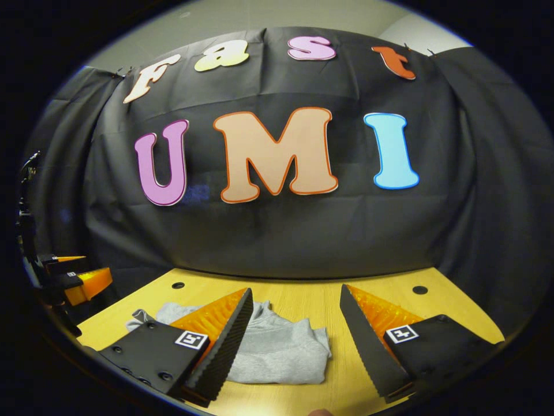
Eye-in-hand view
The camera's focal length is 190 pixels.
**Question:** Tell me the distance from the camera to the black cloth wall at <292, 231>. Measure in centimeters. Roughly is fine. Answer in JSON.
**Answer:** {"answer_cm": 54}

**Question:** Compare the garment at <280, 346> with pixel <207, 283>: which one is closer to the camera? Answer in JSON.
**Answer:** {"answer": "garment at <280, 346>"}

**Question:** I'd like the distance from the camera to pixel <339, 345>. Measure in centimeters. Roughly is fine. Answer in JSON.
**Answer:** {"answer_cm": 28}

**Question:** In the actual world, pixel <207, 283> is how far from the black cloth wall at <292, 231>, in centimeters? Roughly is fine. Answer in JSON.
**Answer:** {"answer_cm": 41}

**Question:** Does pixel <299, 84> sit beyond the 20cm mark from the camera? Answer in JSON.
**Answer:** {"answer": true}

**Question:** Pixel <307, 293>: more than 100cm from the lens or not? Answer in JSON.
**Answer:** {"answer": false}

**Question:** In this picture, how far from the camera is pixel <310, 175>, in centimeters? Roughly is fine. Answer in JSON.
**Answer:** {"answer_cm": 51}

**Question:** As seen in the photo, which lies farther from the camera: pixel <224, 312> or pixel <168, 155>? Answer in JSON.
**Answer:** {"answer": "pixel <168, 155>"}

